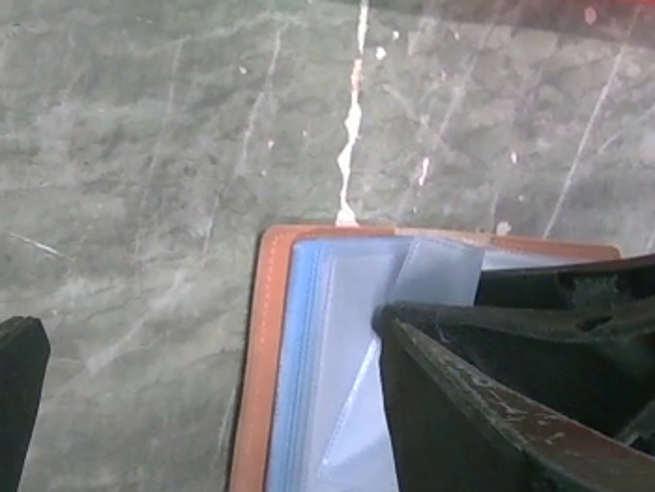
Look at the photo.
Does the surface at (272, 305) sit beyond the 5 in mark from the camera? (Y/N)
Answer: Y
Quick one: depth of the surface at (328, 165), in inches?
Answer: about 9.8 in
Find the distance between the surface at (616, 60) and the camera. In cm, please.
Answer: about 32.9 cm
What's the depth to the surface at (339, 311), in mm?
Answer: about 250 mm
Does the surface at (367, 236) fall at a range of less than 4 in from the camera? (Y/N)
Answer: N
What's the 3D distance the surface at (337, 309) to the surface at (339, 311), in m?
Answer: about 0.001 m
